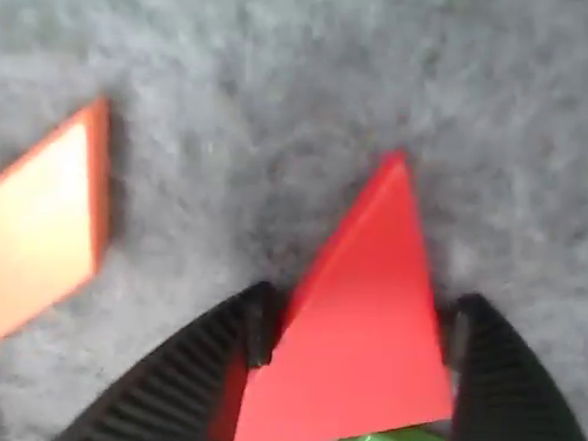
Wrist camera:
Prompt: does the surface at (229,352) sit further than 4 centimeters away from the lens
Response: Yes.

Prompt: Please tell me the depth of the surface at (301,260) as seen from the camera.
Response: Somewhere near 11 centimeters.

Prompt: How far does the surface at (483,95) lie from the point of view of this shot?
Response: Estimated at 9 centimeters.

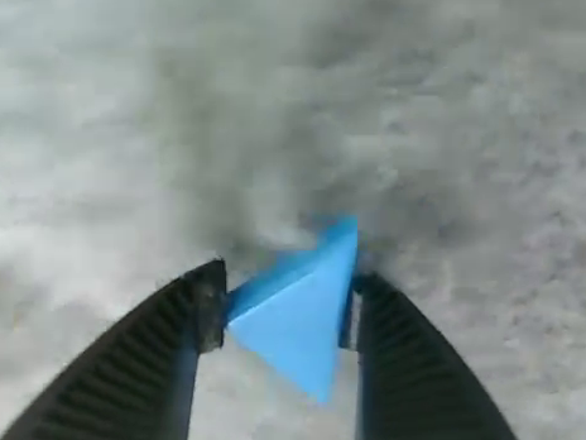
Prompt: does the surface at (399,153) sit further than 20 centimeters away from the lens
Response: No.

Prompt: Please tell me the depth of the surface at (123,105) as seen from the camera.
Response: Somewhere near 11 centimeters.

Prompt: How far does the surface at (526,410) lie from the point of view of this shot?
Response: Estimated at 15 centimeters.

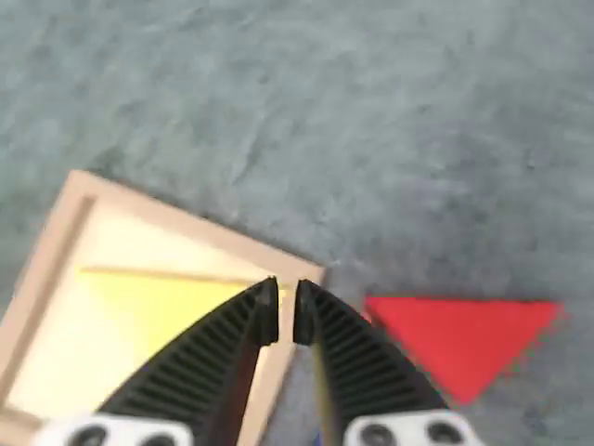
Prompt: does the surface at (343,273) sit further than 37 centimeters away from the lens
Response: No.

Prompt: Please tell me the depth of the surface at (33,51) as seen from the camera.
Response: Somewhere near 21 centimeters.

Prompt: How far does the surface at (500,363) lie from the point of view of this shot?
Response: Estimated at 20 centimeters.

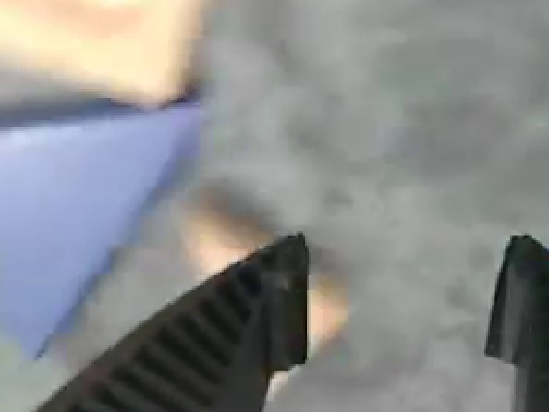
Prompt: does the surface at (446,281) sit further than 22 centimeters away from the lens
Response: No.

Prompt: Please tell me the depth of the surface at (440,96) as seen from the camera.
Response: Somewhere near 14 centimeters.

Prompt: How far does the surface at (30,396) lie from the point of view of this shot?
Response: Estimated at 18 centimeters.

